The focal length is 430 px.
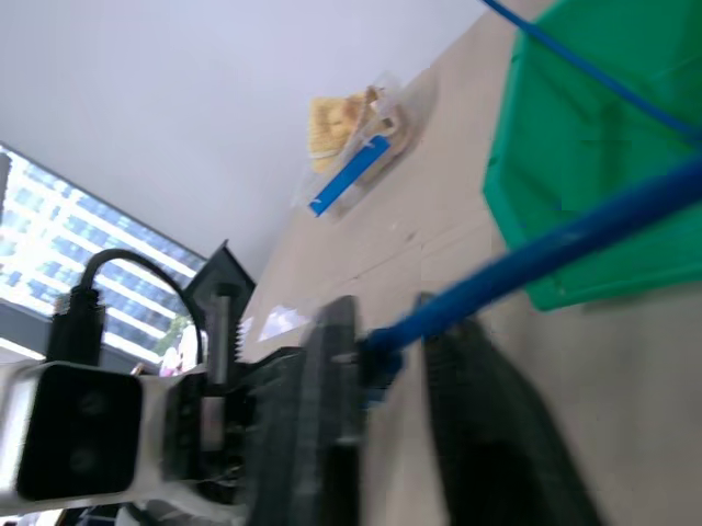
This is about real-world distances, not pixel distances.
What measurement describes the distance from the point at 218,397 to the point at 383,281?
0.242 metres

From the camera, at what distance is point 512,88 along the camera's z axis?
219mm

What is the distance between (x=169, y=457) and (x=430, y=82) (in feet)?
1.797

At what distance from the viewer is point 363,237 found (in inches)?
19.13

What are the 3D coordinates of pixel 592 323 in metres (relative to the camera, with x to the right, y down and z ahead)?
(0.117, 0.028, 0.204)

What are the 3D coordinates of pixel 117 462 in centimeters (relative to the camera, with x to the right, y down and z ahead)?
(-8.0, 7.0, 15.2)

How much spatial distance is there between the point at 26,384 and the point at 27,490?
0.105ft

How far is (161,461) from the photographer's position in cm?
16.8

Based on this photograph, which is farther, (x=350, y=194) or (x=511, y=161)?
(x=350, y=194)

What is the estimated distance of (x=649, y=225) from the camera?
0.185 feet

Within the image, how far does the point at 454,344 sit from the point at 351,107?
1.644ft

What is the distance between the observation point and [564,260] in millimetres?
62

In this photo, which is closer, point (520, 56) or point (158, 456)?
point (158, 456)

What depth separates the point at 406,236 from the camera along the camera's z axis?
1.316 feet

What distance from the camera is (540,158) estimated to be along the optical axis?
20.8 centimetres

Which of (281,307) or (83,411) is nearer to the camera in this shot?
(83,411)

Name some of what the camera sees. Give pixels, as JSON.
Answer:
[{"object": "cable", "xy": [569, 241]}]

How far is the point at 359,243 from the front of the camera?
48.8 centimetres
